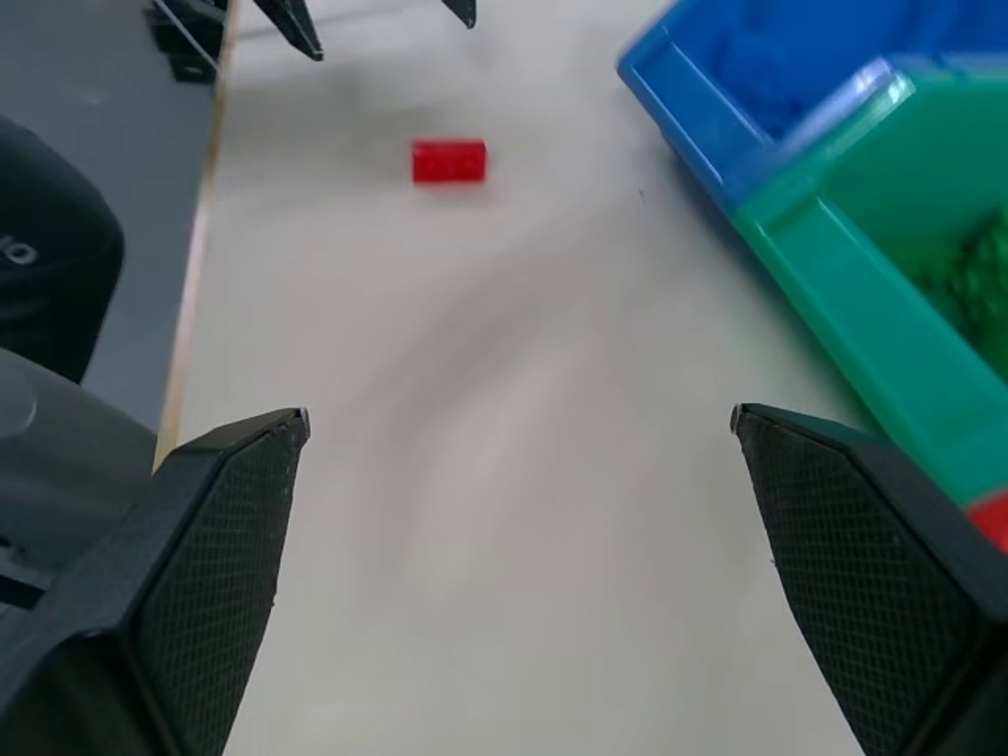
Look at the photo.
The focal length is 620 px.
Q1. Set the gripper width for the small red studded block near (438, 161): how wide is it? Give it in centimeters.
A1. From the image, the width of the small red studded block near (438, 161) is estimated at 1.6 centimeters.

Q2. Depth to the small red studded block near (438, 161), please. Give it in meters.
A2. In this image, the depth of the small red studded block near (438, 161) is roughly 0.254 meters.

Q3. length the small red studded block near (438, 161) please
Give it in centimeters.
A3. The longest side of the small red studded block near (438, 161) is approximately 3.1 centimeters.

